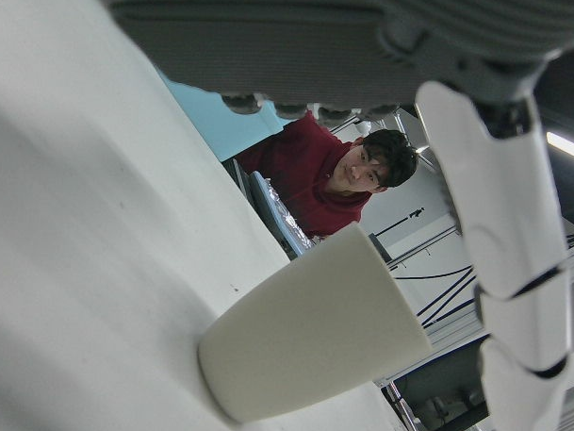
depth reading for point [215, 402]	22.1 cm
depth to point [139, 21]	8.4 cm
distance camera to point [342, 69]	8.8 cm
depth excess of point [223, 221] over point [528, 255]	34.1 cm
